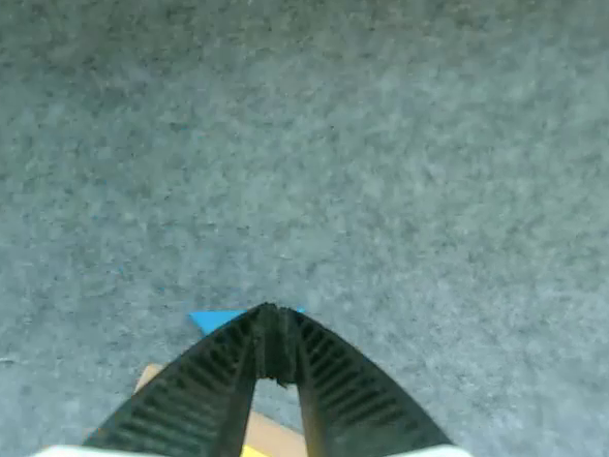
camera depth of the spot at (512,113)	19cm.
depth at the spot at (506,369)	17cm.
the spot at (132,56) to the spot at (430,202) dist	16cm.
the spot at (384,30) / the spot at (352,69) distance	2cm.
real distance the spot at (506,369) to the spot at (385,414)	11cm.
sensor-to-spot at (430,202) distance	19cm.
